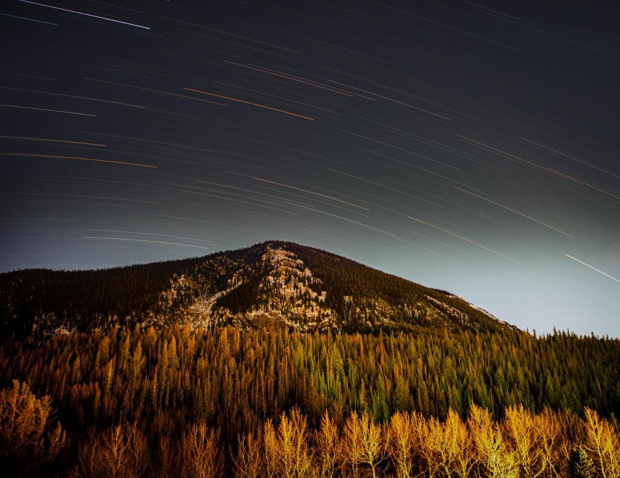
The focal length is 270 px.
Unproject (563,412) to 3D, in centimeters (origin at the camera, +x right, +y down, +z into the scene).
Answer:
(6620, 4517, 7075)

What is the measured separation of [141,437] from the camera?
176ft

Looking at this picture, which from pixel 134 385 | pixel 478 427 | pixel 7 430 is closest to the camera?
pixel 7 430

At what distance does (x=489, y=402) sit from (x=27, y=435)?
4084 inches

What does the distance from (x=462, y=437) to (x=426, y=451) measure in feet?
26.7

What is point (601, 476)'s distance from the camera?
4788 centimetres

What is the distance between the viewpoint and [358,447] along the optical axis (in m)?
51.5

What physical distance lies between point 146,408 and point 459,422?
265 feet

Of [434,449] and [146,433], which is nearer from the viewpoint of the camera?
[434,449]

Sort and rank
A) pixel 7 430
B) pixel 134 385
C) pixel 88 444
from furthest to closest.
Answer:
pixel 134 385 → pixel 88 444 → pixel 7 430

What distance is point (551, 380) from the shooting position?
262 feet

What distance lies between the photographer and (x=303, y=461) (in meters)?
47.4

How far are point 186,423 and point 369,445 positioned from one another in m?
44.5

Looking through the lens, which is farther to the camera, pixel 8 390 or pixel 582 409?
pixel 582 409

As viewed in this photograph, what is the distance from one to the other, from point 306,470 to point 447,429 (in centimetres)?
2979

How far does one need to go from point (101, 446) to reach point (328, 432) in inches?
1749

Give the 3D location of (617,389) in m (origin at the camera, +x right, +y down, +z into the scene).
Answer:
(85.98, 42.13, 76.00)

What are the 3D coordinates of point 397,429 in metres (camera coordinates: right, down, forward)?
(17.91, 39.15, 55.69)

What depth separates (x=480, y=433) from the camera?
183ft

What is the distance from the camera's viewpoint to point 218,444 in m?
59.8

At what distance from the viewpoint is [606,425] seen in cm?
5581

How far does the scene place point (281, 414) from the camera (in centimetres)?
7306

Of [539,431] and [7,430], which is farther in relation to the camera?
[539,431]
